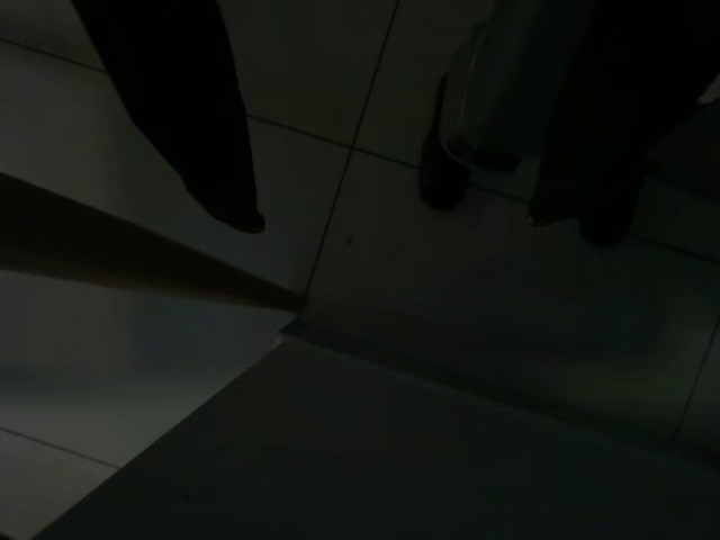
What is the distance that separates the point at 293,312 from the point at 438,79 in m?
0.388

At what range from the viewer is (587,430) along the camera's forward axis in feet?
1.899

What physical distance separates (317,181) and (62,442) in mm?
604

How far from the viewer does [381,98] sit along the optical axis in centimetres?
62.6

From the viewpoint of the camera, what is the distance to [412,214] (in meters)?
0.636

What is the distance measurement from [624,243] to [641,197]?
2.63 inches

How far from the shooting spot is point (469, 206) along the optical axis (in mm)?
628

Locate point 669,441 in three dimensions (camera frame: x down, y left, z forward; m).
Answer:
(0.235, -0.445, 0.634)

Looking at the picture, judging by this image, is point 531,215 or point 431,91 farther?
point 431,91

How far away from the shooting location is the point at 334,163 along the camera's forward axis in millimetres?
640

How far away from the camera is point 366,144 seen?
0.634 meters

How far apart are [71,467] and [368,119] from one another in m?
0.736

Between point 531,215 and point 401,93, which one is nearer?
point 531,215

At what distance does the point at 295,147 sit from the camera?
2.109ft

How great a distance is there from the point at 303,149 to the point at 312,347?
283 mm

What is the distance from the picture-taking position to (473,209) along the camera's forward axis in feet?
2.061

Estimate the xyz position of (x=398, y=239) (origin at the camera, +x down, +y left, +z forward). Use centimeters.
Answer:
(-5.5, -5.6, 64.1)

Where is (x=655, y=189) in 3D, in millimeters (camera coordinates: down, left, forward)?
(-121, -407, 609)

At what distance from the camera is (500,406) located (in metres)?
0.558

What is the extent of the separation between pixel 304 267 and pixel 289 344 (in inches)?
5.32
